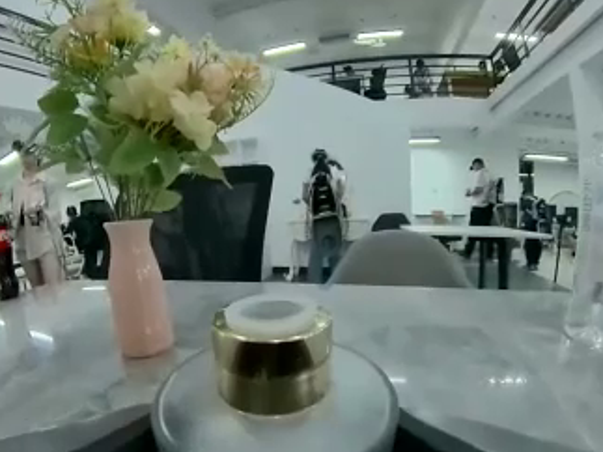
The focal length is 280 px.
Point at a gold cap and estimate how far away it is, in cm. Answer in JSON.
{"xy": [271, 346], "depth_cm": 6.2}
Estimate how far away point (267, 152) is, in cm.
320.8
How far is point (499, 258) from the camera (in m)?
1.23
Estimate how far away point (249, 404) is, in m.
0.07
